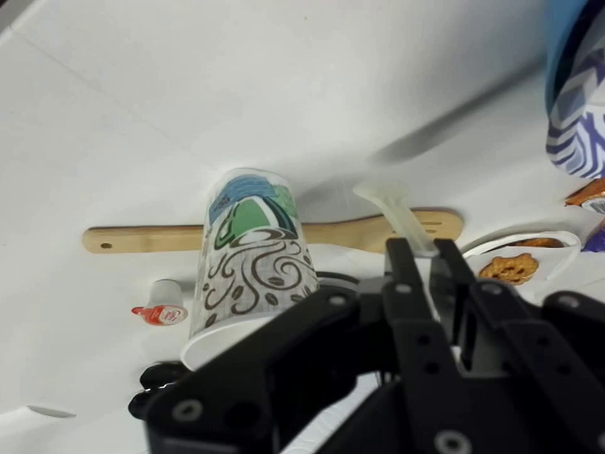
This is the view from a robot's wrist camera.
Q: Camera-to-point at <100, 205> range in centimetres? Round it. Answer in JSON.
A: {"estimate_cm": 31}
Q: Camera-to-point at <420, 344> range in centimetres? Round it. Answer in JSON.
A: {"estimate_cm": 9}
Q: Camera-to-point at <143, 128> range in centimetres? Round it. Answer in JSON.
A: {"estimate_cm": 27}
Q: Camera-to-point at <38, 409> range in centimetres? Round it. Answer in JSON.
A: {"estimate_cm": 63}
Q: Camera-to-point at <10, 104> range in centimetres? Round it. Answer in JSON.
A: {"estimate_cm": 24}
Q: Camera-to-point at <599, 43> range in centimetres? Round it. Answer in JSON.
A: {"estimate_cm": 15}
